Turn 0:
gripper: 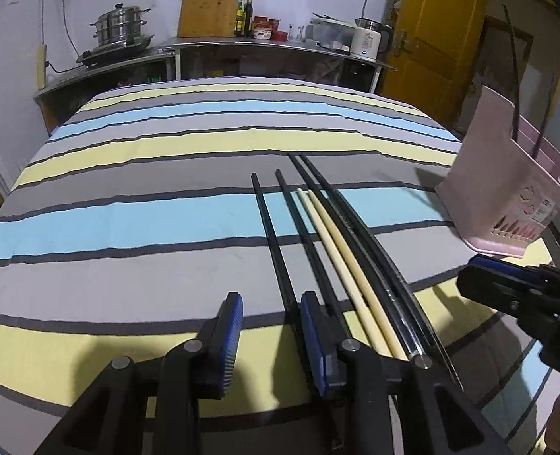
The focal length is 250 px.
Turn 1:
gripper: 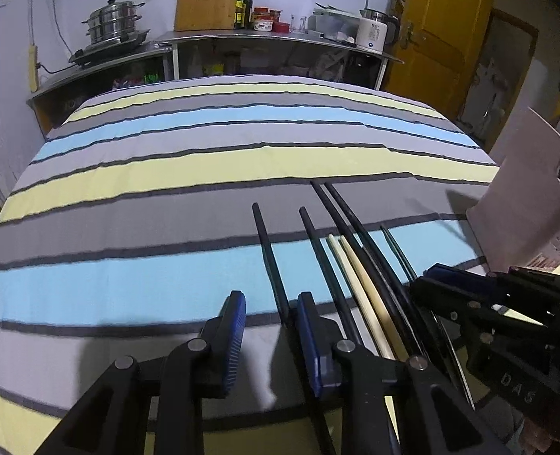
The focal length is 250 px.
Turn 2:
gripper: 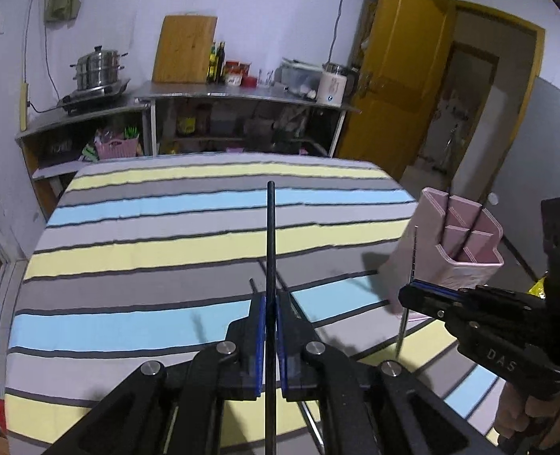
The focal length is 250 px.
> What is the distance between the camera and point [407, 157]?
184.7cm.
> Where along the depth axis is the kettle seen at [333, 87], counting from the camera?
111.6cm.
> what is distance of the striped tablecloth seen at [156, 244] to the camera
28.7cm.
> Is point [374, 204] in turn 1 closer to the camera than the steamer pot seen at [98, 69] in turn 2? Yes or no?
Yes.
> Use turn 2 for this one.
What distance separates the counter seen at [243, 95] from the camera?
100.5cm.
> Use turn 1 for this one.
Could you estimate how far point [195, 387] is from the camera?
5.9cm.
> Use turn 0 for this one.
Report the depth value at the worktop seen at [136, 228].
14.7cm.
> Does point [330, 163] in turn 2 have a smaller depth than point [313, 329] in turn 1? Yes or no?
No.
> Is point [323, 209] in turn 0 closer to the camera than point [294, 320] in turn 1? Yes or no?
No.
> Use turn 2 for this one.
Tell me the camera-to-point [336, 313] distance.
26.5cm.
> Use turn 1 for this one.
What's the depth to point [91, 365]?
8.5cm.
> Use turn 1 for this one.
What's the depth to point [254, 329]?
11.6cm.
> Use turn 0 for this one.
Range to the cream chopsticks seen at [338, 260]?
15.2cm.
